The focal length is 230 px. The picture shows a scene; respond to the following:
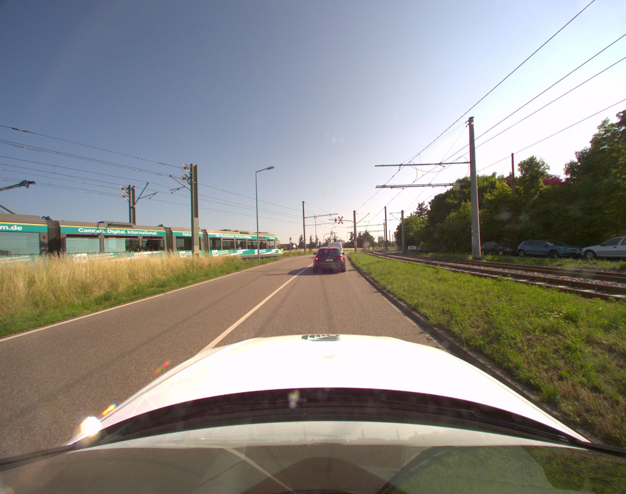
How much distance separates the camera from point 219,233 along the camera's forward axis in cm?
2442

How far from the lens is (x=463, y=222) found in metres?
32.8

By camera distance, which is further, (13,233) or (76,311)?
(13,233)

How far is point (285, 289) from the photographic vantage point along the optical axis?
27.3 feet

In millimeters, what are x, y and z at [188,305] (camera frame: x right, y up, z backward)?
(-3450, -1573, -6269)

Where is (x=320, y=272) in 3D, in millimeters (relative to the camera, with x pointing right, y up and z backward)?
(197, -1510, -13395)

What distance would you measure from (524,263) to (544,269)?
2544mm

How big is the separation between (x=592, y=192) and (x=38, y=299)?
33.5 metres

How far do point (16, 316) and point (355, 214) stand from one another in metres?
38.5

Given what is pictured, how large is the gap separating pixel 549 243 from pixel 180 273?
25260mm

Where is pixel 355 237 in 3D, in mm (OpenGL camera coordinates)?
(6668, 1398, -40495)

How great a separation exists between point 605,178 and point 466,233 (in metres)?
12.6

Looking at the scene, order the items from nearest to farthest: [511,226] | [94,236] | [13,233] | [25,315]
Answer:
[25,315], [13,233], [94,236], [511,226]

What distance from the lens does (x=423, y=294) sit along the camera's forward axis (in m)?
5.88

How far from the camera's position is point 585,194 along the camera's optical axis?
2016 centimetres

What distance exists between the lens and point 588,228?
18.2 meters

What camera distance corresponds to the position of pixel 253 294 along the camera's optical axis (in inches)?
294

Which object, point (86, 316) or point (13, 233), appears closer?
point (86, 316)

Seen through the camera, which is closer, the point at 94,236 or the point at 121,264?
the point at 121,264

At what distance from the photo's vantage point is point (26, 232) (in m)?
13.0

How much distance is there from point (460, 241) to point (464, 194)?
11.6 m

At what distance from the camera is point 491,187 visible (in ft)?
120

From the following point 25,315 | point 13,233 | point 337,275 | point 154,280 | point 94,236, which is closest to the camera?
point 25,315
